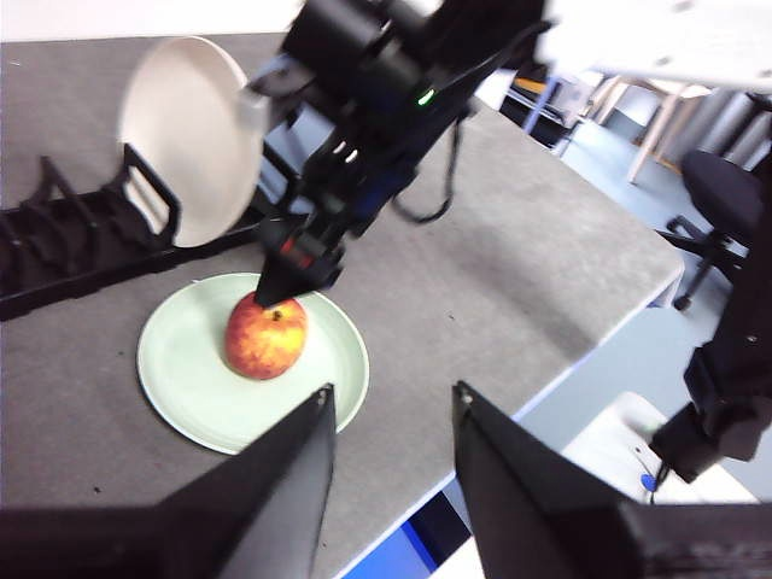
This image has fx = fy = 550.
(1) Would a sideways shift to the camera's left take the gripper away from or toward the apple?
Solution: toward
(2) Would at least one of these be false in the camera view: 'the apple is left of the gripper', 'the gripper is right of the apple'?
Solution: no
